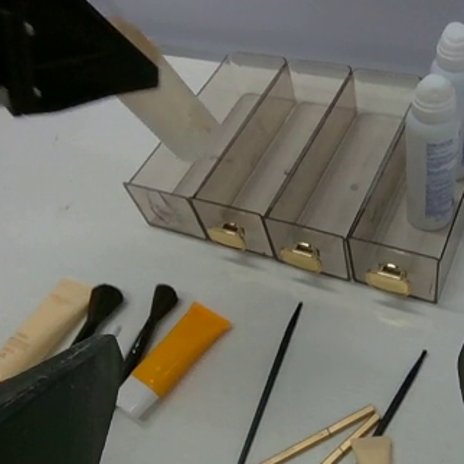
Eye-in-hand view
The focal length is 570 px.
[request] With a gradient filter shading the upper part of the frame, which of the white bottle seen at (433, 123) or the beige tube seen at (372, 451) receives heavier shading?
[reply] the white bottle
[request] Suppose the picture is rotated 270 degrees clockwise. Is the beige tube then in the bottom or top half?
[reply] top
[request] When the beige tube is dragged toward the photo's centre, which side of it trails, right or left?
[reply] right
